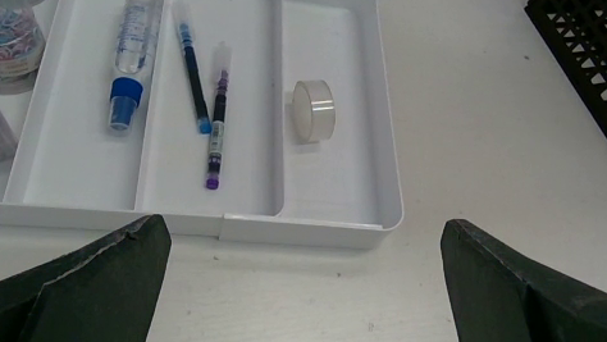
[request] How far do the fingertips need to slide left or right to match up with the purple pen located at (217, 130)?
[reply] Left: 8.0 centimeters
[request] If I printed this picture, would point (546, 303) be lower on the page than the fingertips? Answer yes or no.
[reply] Yes
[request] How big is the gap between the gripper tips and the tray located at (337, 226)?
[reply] 21.3 centimeters
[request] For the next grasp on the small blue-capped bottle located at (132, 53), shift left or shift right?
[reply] Left
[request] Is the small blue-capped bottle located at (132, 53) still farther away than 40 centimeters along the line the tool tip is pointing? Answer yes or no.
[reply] No
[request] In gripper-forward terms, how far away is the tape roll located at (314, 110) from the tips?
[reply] 21.2 centimeters
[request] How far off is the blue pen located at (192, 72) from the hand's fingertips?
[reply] 31.4 centimeters
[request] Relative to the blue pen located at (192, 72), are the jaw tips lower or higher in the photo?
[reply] Lower
